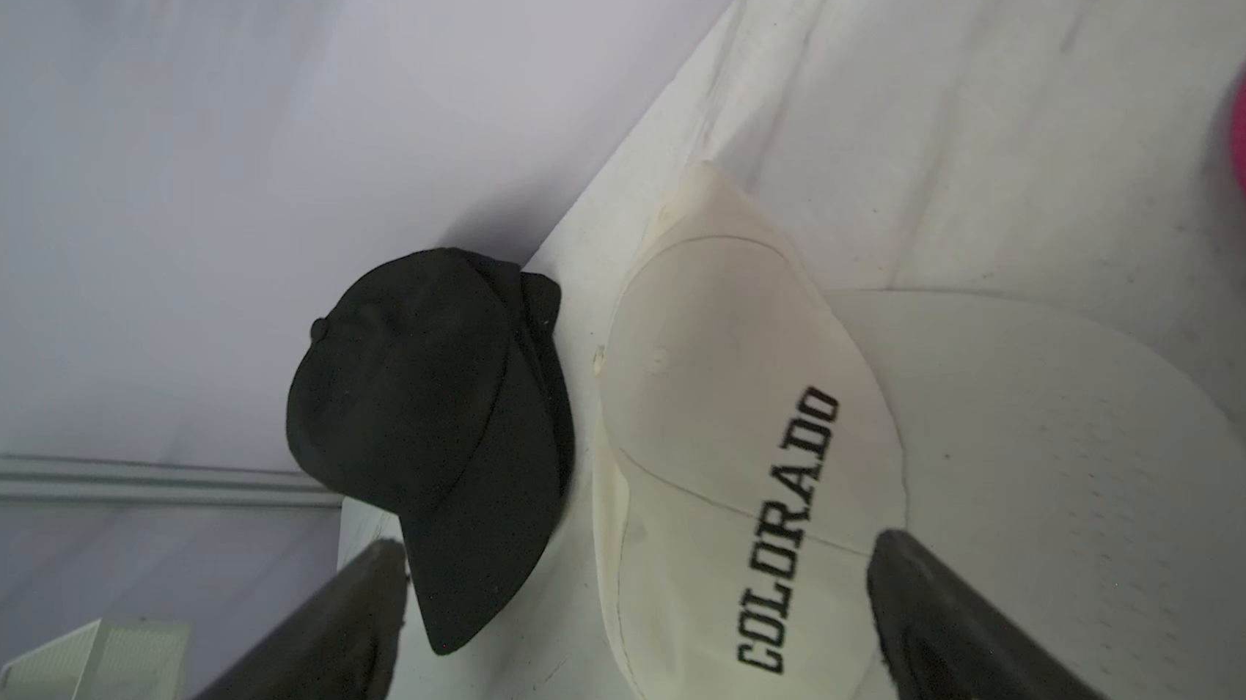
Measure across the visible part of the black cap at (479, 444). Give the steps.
Actual size ≈ 19.7 cm
Edge pixels: (359, 279), (548, 539)
Size in pixels = √((548 − 359)² + (539 − 279)²) = 321 px
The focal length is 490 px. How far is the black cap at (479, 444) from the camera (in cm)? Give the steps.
Distance from the camera = focal length × actual size ÷ size in pixels = 490 × 19.7 ÷ 321 = 30.1 cm
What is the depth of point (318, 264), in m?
0.418
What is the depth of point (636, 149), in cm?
36.5
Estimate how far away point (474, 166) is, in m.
0.394
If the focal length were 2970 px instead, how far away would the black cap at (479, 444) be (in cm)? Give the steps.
Distance from the camera = focal length × actual size ÷ size in pixels = 2970 × 19.7 ÷ 321 = 182.3 cm
